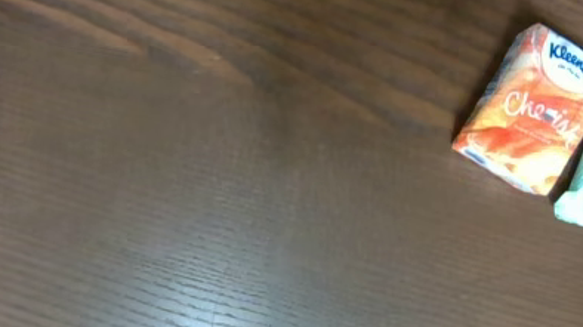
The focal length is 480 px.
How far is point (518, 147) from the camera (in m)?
0.244
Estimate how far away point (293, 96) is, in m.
0.264
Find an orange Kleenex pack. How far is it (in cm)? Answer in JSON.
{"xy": [551, 86], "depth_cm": 23.9}
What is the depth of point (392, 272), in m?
0.277
